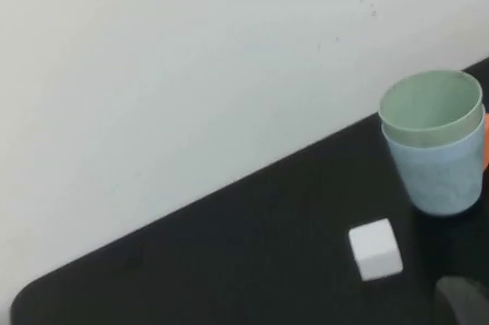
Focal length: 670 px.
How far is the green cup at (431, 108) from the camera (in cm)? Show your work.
Actual span ≈ 8.1 cm
Endpoints: (380, 108), (482, 108)
Span in the image = 482 − 380 = 102 px
Distance from the camera = focal length × actual span / span in the image = 670 × 8.1 / 102 = 53.2 cm
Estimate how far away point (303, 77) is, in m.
0.680
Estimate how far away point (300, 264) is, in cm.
58.9
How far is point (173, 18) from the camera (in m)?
0.597
